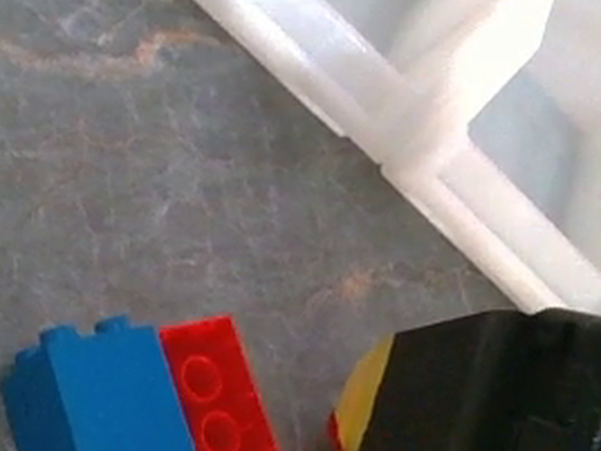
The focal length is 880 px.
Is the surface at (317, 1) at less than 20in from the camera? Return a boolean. True
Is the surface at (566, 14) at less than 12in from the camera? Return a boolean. False
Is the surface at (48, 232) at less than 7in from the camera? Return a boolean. False
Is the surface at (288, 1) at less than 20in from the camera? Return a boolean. True
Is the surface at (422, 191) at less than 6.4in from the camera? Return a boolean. False
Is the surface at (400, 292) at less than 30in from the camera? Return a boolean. True
